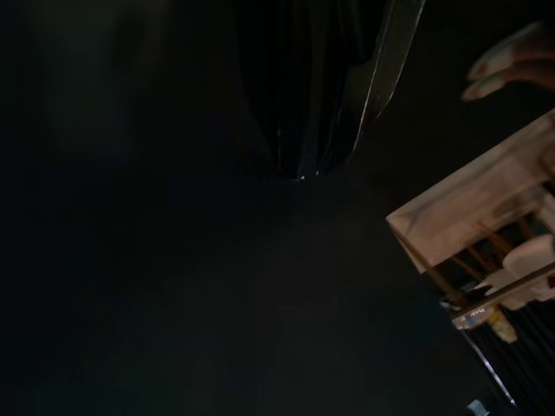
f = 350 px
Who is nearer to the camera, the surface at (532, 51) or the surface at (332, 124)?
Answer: The surface at (332, 124) is closest.
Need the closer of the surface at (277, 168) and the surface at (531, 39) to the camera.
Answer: That's the surface at (277, 168).
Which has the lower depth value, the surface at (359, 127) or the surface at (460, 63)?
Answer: The surface at (359, 127), it seems.
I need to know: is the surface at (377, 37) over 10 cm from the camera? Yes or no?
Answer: no
